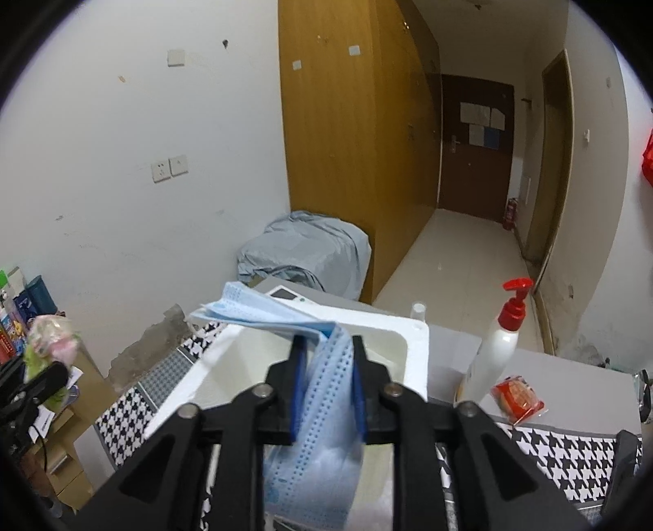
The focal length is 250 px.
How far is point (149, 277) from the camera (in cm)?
89.2
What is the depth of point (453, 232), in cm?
265.5
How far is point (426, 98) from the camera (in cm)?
183.3
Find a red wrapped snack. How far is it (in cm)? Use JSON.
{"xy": [517, 399], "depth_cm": 24.3}
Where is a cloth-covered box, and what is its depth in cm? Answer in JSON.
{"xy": [303, 252], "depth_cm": 119.1}
